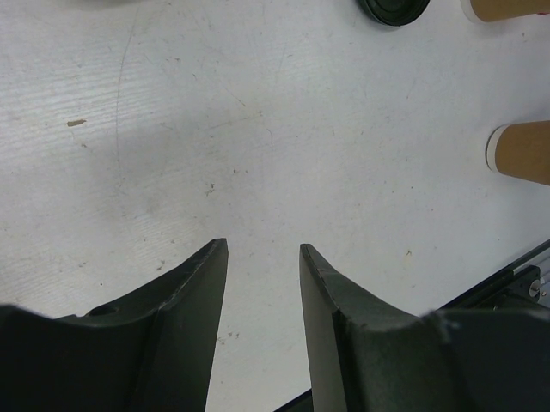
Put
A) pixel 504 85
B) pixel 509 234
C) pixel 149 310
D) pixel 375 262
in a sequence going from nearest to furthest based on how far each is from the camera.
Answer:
pixel 149 310, pixel 375 262, pixel 504 85, pixel 509 234

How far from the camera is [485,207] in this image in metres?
0.463

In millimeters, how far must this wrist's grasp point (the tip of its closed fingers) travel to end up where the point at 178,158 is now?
163

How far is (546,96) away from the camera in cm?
47.0

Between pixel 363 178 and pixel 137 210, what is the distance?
0.229m

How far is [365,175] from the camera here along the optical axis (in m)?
0.366

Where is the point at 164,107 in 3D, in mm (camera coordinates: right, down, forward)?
(-87, -82, 269)

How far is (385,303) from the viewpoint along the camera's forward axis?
8.1 cm

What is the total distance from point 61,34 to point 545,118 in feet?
1.937

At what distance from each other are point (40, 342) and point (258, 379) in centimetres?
36.3

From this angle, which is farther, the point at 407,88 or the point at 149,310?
the point at 407,88

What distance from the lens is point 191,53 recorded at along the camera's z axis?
26.9 centimetres

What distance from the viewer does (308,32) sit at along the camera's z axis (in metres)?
0.306

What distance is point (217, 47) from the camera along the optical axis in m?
0.277

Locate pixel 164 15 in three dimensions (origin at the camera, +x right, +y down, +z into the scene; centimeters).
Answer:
(-8.3, -14.9, 25.6)

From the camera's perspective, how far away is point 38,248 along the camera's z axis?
252 millimetres

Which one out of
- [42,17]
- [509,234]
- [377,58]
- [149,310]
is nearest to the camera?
[149,310]

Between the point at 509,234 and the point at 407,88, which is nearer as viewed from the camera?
the point at 407,88

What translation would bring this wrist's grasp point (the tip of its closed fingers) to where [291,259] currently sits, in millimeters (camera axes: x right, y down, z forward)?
(24, 34, 198)

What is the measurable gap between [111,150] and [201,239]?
0.105 m

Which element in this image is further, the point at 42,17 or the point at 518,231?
the point at 518,231

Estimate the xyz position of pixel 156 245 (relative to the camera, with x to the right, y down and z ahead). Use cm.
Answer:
(-9.9, 3.1, 28.8)

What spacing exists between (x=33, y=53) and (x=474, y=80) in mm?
449

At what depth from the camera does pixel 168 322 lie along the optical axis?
7.2 centimetres

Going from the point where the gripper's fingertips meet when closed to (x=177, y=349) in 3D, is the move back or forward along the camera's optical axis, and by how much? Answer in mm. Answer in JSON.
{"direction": "back", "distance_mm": 71}

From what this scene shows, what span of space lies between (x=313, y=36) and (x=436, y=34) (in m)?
0.157

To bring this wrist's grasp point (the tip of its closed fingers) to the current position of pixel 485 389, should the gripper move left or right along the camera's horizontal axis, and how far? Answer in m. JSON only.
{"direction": "right", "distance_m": 0.023}
